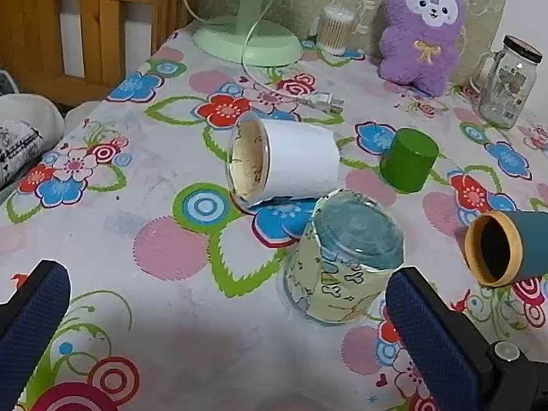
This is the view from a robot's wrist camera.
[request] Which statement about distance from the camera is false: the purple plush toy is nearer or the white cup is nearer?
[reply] the purple plush toy is nearer
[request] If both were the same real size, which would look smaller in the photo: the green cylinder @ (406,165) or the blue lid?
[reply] the green cylinder
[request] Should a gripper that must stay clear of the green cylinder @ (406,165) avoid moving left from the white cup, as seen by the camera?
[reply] no
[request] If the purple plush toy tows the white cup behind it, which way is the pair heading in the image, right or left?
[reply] right
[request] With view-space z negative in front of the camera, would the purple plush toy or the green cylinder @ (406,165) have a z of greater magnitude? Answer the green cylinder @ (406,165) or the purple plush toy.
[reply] the purple plush toy
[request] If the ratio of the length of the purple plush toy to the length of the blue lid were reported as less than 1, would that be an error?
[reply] yes
